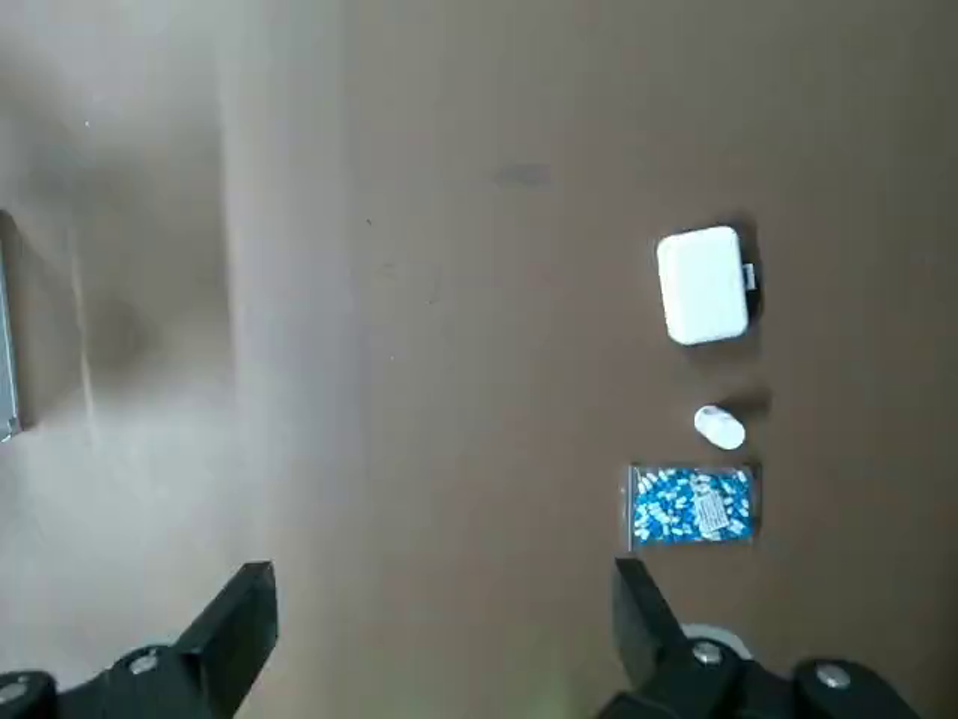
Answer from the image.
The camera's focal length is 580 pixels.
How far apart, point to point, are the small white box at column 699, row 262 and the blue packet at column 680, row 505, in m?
~0.258 m
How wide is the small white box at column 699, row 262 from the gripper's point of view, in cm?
~7.8 cm
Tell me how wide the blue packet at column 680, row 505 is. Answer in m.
~0.081 m
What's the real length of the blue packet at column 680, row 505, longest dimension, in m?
~0.136 m
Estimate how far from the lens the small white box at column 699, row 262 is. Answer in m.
~0.560 m
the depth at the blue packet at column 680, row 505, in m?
~0.622 m
